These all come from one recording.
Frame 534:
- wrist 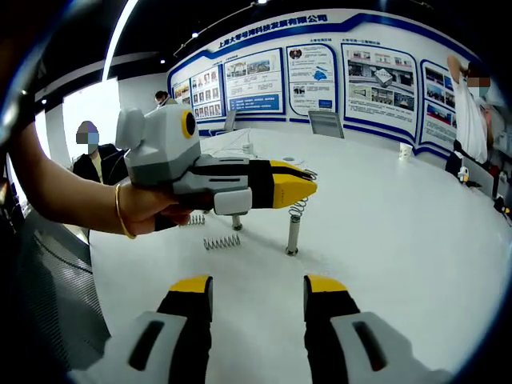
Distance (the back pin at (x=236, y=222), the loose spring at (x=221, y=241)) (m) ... 0.039
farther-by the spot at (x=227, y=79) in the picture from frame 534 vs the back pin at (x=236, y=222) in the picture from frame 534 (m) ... 2.159
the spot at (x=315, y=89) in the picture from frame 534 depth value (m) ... 1.749
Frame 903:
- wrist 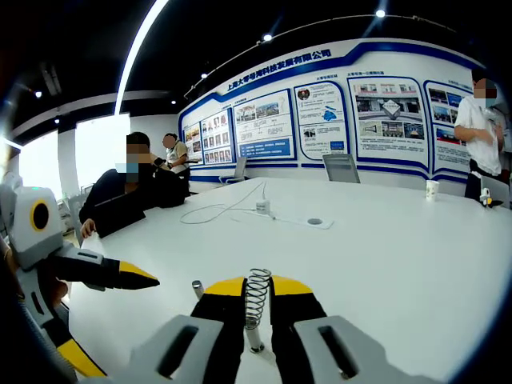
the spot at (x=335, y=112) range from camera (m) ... 1.725
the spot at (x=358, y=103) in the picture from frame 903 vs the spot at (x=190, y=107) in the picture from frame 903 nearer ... spot at (x=358, y=103) in the picture from frame 903
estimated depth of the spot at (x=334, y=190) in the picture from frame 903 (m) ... 0.751
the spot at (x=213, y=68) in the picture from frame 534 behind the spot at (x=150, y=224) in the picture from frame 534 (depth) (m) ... 2.292
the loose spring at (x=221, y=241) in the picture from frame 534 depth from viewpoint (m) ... 0.231
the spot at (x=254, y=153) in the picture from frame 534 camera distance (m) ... 0.604
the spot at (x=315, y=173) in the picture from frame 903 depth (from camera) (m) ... 2.165
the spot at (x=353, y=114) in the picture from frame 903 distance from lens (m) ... 1.596
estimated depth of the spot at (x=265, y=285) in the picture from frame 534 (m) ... 0.173
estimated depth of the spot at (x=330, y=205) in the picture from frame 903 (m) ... 0.546
